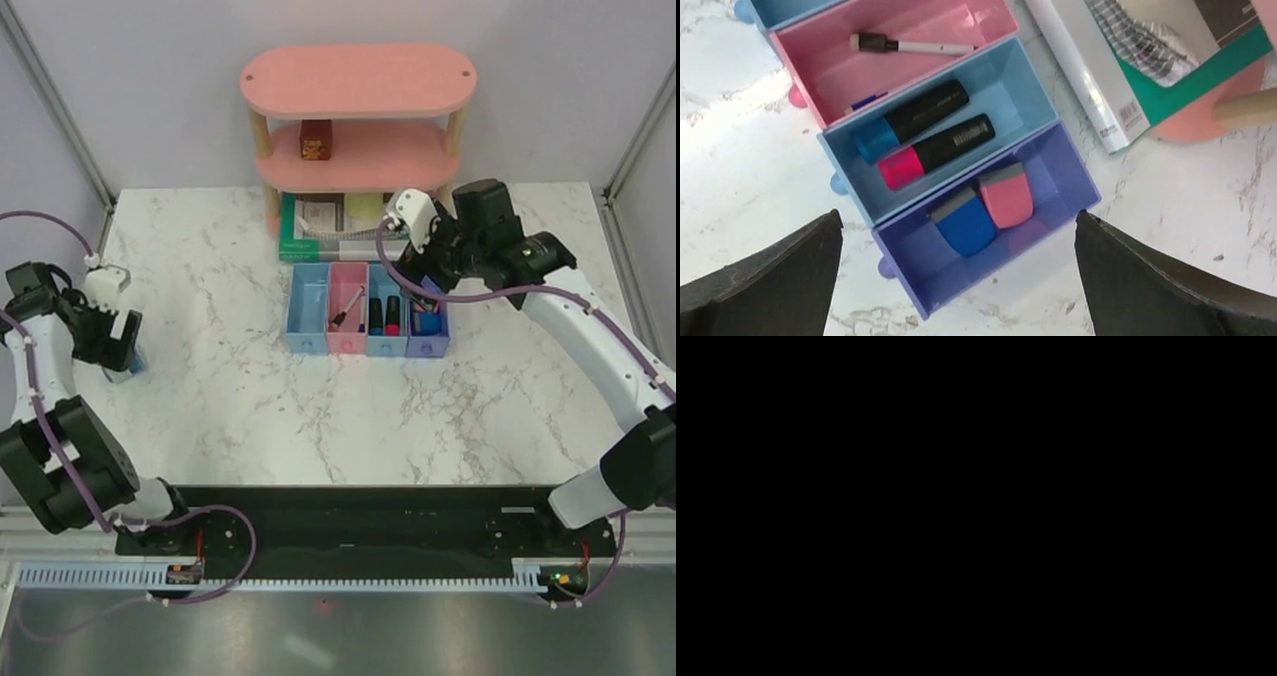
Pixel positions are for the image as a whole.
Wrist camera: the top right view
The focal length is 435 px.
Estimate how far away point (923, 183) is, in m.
0.381
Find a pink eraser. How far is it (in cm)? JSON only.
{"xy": [1006, 199], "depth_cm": 37.5}
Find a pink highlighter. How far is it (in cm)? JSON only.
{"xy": [937, 149], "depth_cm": 36.9}
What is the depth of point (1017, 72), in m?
0.361
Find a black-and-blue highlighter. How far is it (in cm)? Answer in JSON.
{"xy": [915, 115], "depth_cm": 36.6}
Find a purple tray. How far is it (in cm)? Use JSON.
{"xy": [922, 265], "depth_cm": 38.0}
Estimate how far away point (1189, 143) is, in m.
0.448
